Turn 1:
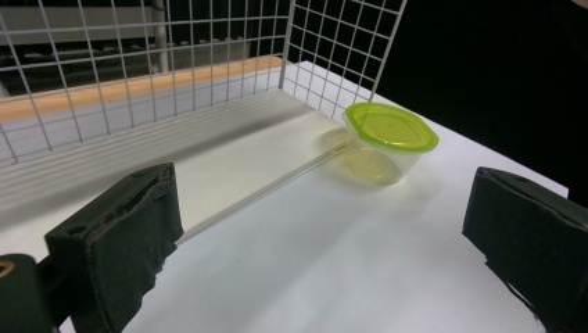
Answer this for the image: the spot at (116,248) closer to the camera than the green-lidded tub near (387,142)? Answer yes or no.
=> yes
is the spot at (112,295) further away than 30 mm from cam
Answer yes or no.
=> yes
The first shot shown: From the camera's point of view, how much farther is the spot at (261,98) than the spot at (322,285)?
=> 194 mm
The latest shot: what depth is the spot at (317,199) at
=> 311 mm
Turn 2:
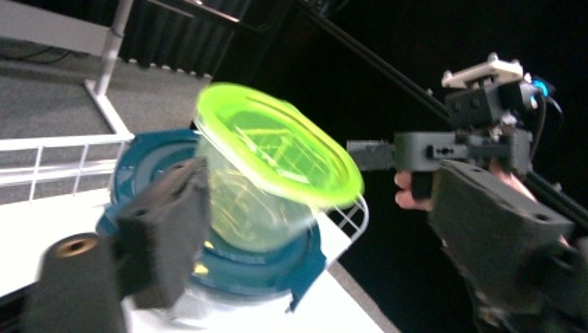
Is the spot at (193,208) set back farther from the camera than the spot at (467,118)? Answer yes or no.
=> no
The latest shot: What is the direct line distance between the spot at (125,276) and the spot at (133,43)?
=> 2446 mm
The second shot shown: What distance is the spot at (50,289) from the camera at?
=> 51 mm
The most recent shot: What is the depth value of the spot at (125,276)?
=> 67 mm
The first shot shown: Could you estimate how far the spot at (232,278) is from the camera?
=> 226 mm
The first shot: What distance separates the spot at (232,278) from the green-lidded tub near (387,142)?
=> 199 mm
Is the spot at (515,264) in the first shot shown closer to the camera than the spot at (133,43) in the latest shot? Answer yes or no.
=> yes
